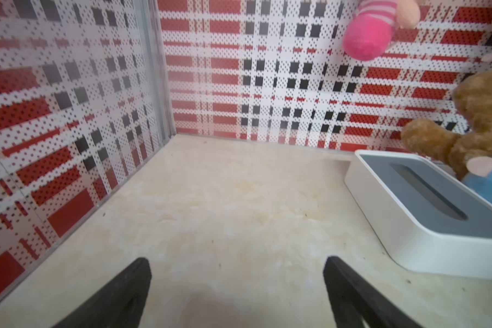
<question>On which side, left or right, of the fingers is the white box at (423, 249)?</question>
<answer>Right.</answer>
<question>Along the approach direction, how far must the gripper still advance to reach the white box?</question>
<answer>Around 7.6 centimeters.</answer>
